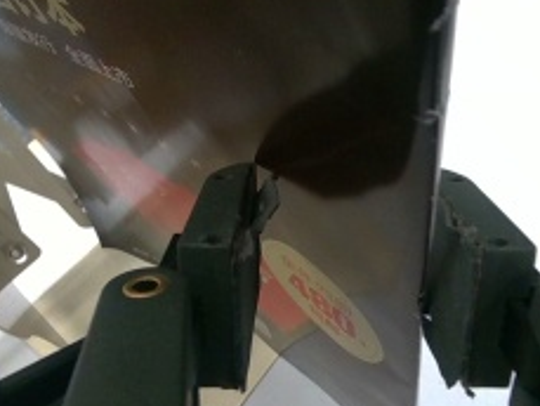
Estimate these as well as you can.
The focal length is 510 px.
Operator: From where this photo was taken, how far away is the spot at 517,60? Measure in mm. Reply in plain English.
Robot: From where the picture was taken, the spot at 517,60 is about 333 mm away.
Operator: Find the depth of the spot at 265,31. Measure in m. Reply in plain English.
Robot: From the viewpoint of this photo, the spot at 265,31 is 0.073 m away.
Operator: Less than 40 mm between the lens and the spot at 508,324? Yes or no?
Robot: No.
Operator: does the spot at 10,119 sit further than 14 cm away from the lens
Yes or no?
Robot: Yes.
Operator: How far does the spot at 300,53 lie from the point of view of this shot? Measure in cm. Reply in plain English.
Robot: The depth of the spot at 300,53 is 7.1 cm.
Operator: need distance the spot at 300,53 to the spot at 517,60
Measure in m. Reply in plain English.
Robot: Measured point to point, the spot at 300,53 and the spot at 517,60 are 0.317 m apart.
